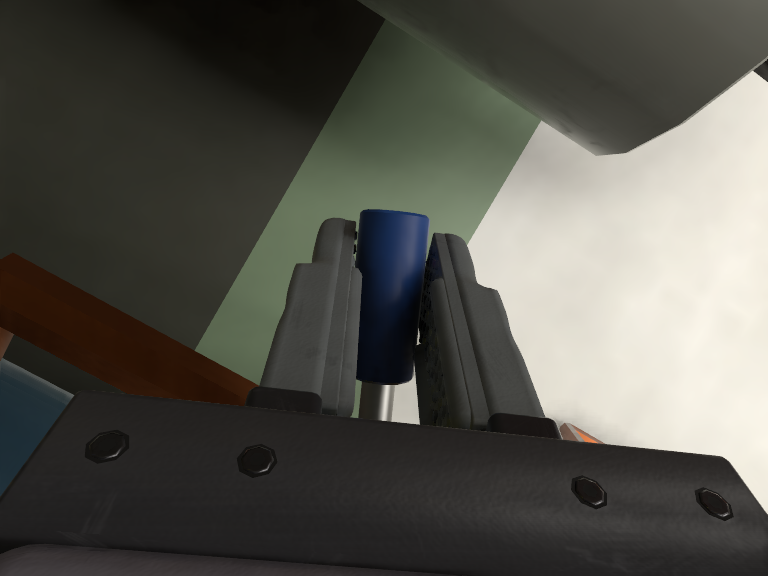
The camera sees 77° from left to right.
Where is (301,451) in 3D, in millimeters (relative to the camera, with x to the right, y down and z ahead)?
(-11, 21, 61)

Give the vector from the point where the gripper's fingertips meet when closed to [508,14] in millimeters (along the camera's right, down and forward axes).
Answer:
(79, -169, 155)

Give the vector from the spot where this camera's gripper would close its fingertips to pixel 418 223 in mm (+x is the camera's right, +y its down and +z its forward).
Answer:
(8, -10, -25)

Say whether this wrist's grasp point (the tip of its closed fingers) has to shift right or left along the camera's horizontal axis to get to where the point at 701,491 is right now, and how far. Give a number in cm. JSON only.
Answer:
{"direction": "right", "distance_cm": 4.2}

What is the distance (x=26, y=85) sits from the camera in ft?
2.328

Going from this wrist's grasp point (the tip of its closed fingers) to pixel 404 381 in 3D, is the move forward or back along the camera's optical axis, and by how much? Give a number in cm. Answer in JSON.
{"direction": "back", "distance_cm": 2.1}

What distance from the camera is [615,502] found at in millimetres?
62

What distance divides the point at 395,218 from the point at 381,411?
5.4cm

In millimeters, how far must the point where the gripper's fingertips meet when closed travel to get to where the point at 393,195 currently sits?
622

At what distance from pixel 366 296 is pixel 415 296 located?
0.014 metres

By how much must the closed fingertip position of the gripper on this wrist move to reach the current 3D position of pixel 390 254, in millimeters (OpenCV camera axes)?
(0, -1, -26)

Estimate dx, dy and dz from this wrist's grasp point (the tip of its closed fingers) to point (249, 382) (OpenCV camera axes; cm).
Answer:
(-5.4, 4.4, 3.3)

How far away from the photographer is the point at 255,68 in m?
0.730

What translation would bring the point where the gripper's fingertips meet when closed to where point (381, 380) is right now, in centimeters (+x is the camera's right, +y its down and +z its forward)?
(-0.2, 3.2, -2.4)

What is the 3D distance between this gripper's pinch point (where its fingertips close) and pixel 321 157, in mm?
633

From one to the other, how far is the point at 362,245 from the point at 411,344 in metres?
0.031

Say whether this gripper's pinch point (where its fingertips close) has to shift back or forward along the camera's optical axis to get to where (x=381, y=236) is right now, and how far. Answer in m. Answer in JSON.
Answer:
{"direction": "back", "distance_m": 0.026}

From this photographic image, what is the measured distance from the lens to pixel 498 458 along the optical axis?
65 millimetres

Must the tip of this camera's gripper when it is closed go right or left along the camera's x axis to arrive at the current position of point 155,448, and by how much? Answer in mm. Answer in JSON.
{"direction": "left", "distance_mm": 29}

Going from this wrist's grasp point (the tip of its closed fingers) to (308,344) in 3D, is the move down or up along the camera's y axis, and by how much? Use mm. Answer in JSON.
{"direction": "down", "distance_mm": 18}
